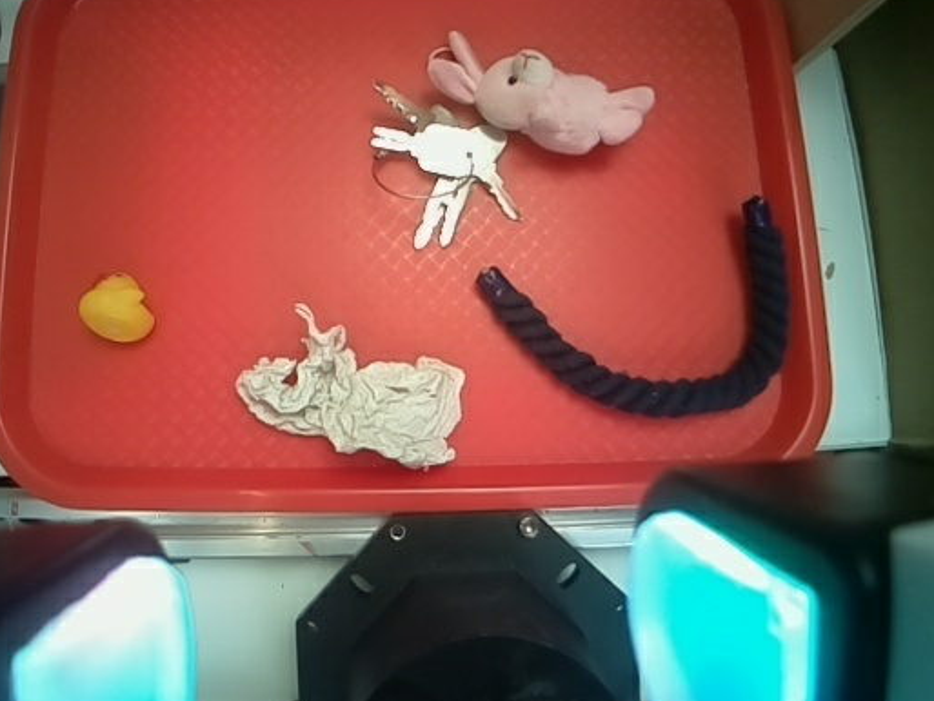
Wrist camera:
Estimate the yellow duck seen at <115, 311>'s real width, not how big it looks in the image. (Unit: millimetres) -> Roughly 29 mm.
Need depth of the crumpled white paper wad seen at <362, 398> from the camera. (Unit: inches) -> 10 in, roughly.
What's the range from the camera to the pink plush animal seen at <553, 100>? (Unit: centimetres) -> It's about 27 cm away.
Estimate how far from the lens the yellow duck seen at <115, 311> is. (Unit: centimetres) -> The yellow duck seen at <115, 311> sits about 27 cm away.
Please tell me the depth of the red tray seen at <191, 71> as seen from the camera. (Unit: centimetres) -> It's about 30 cm away.
